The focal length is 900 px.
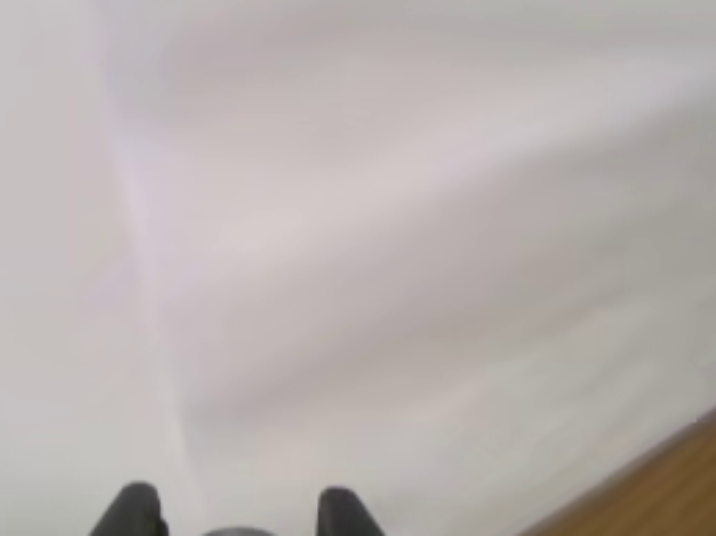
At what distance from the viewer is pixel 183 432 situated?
0.34 meters

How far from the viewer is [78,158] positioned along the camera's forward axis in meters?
0.27

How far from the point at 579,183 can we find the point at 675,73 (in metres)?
0.07

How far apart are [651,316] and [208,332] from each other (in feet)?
0.86

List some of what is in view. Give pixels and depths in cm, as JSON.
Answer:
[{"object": "white wall", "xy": [203, 48], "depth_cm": 27.4}]

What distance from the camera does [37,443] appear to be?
299 millimetres

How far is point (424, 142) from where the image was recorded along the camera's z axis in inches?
13.65

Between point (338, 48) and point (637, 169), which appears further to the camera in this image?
point (637, 169)

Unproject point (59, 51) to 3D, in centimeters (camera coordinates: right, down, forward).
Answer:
(-8.6, -6.3, 24.7)

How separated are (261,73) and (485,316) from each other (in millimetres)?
171

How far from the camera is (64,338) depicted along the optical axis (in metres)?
0.29

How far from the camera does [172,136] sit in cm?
28.1

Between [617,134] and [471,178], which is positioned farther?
[617,134]

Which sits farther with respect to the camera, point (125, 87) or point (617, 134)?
point (617, 134)

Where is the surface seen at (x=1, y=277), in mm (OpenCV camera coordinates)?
(-110, 3, 265)

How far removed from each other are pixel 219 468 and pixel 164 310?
79mm

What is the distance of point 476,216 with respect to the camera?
1.253ft

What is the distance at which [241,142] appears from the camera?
0.977ft
